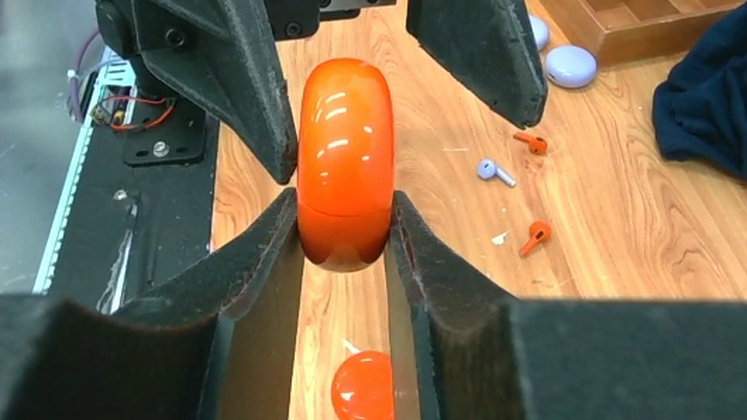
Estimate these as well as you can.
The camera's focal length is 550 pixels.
### The glossy orange round charging case — real length?
Options: 0.03 m | 0.05 m
0.05 m

